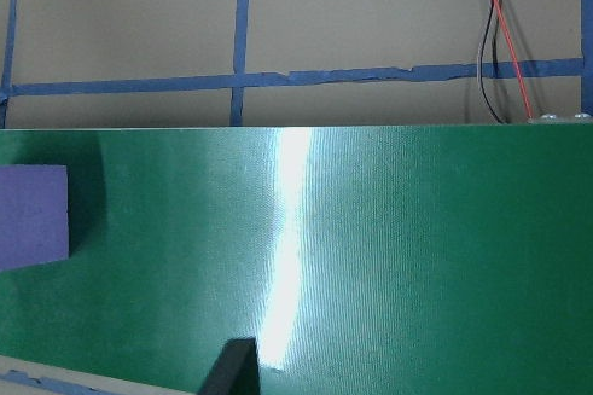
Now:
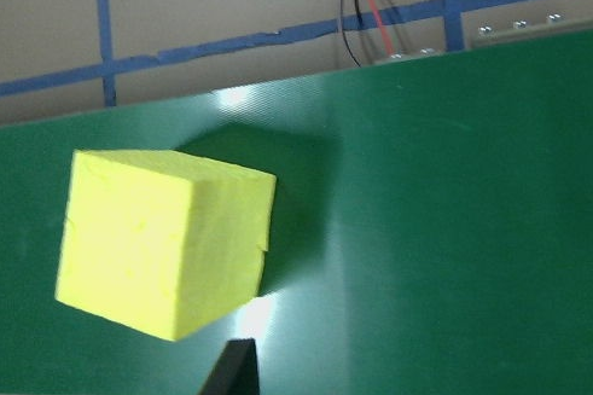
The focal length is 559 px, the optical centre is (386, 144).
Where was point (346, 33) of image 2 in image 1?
[482, 79]
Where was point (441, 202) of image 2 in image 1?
[583, 266]
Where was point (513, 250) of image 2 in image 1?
out of view
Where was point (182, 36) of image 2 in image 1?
[316, 60]
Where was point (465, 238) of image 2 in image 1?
out of view
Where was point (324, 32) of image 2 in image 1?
[457, 75]
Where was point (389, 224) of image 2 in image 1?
[526, 278]
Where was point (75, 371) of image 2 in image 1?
[188, 369]
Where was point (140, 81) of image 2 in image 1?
[268, 97]
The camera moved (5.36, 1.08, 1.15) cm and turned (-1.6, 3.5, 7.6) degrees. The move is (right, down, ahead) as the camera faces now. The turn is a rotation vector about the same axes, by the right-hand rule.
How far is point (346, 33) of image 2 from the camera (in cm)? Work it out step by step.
Same point in image 1: (482, 79)
Lens distortion: small
With the camera's turn undone = (482, 79) rotated by (1.6, -3.5, -7.6) degrees = (437, 54)
Disparity in x = 437 - 346 = 91 px
Pixels from centre = 437 - 386 = 51 px
Depth = (focal length * move right - pixels from centre * move ahead) / disparity = (559 * 5.36 - 51 * 1.15) / 91 = (2996.24 - 58.65) / 91 = 2937.59 / 91 = 32.3 cm
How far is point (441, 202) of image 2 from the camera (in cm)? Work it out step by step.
Same point in image 1: (583, 266)
Lens distortion: small
With the camera's turn undone = (583, 266) rotated by (1.6, -3.5, -7.6) degrees = (557, 223)
Disparity in x = 557 - 441 = 116 px
Pixels from centre = 557 - 386 = 171 px
Depth = (focal length * move right - pixels from centre * move ahead) / disparity = (559 * 5.36 - 171 * 1.15) / 116 = (2996.24 - 196.65) / 116 = 2799.59 / 116 = 24.1 cm
